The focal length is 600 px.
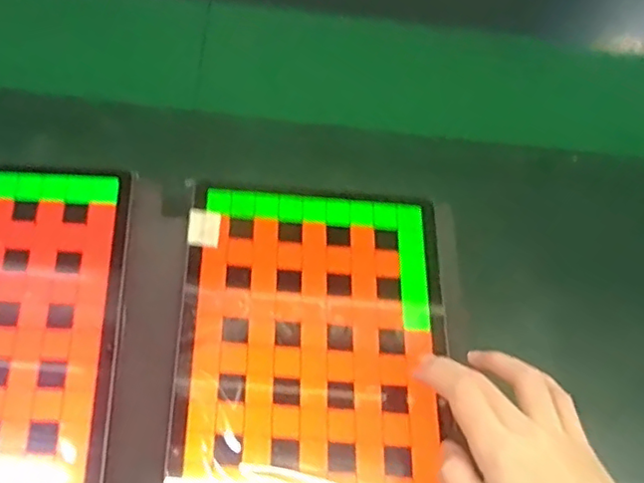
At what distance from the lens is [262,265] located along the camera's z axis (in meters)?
0.387

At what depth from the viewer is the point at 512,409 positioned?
0.313m

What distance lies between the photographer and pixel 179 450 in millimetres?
323

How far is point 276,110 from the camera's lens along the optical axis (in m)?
0.554

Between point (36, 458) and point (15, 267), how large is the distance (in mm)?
119

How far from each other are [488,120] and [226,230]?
290 mm

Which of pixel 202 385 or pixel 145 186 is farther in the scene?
pixel 145 186

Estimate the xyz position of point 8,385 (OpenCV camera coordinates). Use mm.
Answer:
(-179, 82, 318)

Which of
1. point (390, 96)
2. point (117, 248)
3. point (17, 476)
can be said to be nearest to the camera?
point (17, 476)

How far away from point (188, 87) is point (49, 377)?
289 mm

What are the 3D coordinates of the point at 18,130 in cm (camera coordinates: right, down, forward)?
(-22.8, -8.3, 43.3)

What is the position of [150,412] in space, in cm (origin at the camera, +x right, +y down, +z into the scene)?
(-9.9, 9.8, 33.0)

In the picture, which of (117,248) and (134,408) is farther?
(117,248)

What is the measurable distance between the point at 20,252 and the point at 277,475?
20.8 cm

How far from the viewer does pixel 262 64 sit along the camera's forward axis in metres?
0.550

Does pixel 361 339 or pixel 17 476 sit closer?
pixel 17 476

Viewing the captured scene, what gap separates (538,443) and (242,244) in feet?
0.673

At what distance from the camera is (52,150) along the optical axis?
428mm

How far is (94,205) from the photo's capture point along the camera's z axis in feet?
1.251

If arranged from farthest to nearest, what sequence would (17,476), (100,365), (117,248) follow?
(117,248)
(100,365)
(17,476)

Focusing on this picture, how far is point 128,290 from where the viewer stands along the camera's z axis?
0.361 m

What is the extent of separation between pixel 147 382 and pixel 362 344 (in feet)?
0.437

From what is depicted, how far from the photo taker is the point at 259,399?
0.346 meters
